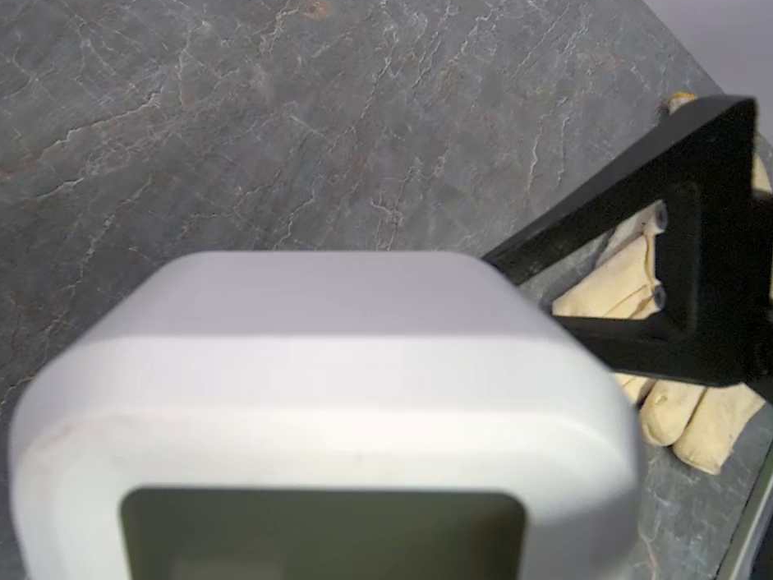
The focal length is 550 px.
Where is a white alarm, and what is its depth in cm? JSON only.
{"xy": [329, 462], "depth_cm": 5.9}
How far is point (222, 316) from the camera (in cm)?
7.2
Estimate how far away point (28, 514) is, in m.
0.063
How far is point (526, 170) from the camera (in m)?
0.372
